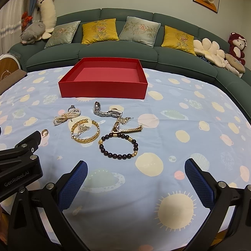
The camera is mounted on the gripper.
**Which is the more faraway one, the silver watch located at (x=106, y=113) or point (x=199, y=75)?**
point (x=199, y=75)

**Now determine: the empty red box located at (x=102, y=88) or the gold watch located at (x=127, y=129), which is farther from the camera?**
the empty red box

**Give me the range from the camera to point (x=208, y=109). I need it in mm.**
approximately 317 millimetres

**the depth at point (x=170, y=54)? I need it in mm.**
approximately 897 millimetres

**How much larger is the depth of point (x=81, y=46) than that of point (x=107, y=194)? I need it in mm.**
approximately 789 millimetres

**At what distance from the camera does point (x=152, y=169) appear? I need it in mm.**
approximately 182 millimetres

